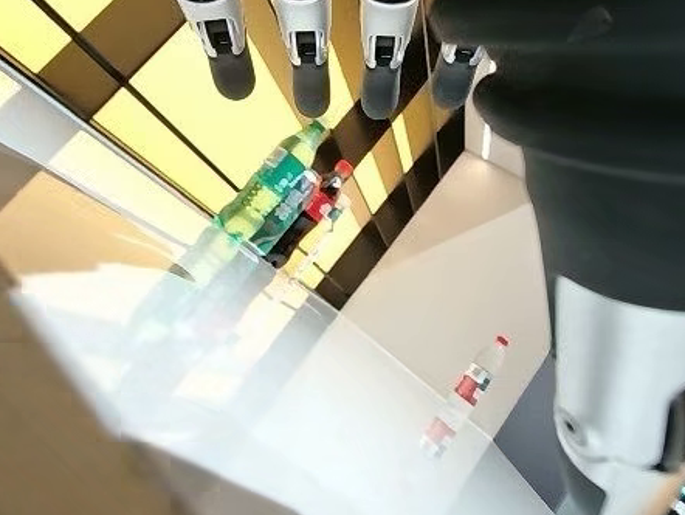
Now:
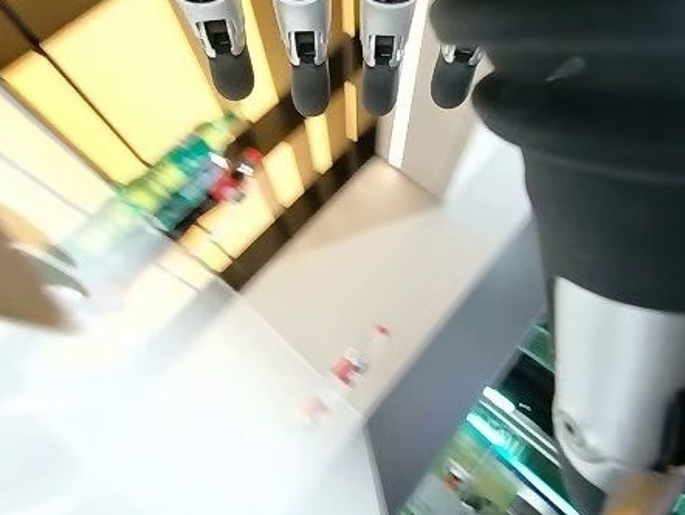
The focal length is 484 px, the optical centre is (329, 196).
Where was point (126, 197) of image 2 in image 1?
[222, 225]
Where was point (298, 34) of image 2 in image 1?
on the gripper
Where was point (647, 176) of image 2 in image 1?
on the gripper
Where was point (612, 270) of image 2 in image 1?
on the gripper
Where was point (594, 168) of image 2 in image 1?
on the gripper
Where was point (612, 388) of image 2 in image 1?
on the gripper
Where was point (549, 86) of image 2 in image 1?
on the gripper
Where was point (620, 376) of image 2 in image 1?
on the gripper
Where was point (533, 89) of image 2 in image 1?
on the gripper
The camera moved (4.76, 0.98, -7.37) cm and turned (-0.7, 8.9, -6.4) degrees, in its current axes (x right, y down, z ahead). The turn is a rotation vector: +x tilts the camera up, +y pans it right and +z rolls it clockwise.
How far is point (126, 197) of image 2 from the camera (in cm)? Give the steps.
Match in image 1: (222, 225)
Lens distortion: small
With the camera's turn undone = (222, 225) rotated by (0.7, -8.9, 6.4) degrees = (137, 203)
Parallax in x = 137 - 126 = 11 px
Pixels from centre = 137 - 329 = -192 px
Depth = (focal length * move right - pixels from centre * move ahead) / parallax = (484 * 4.76 - (-192) * (-7.37)) / 11 = (2303.84 - 1415.04) / 11 = 888.8 / 11 = 80.8 cm
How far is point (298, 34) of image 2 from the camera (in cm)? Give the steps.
Match in image 1: it moves with the camera, so can't triangulate
Depth by eye ~ 15.7 cm
